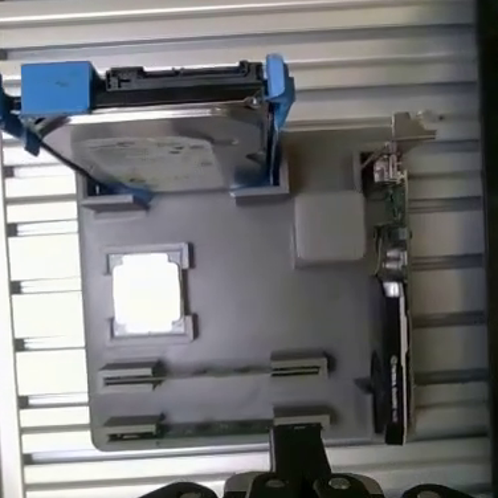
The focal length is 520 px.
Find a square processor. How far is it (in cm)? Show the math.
Location: (149, 293)
Edges: (148, 248), (151, 336)
Size in pixels = √((151 - 148)² + (336 - 248)²) = 88 px
Physical size ≈ 5.7 cm
Distance from the camera = focal length × physical size / size in pixels = 520 × 5.7 / 88 = 33.7 cm
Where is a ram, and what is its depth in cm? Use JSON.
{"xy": [219, 424], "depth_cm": 34.7}
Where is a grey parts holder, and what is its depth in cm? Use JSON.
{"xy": [232, 293], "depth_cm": 34.7}
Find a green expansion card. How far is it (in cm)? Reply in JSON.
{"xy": [390, 333], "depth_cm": 27.7}
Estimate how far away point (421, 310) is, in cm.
35.8
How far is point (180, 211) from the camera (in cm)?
34.6
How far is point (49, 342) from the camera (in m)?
0.359
